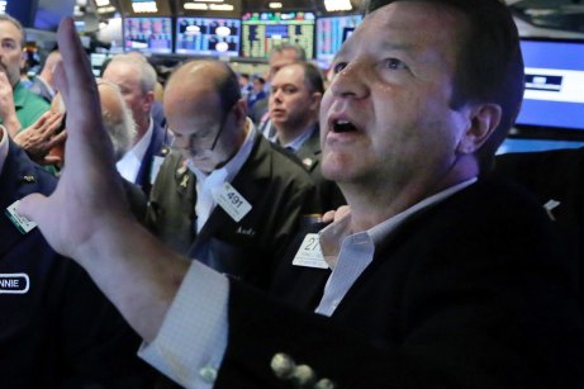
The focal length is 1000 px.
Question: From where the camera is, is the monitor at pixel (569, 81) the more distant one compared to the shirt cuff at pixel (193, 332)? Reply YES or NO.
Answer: YES.

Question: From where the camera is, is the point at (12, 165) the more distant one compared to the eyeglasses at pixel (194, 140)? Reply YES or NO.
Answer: NO.

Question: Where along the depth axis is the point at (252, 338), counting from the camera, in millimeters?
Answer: 1079 millimeters.

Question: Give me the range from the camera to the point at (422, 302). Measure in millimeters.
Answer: 1178 millimeters.

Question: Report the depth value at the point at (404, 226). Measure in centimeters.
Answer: 130.5 centimeters.

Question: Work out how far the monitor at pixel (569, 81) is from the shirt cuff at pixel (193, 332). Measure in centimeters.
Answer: 193.2 centimeters.

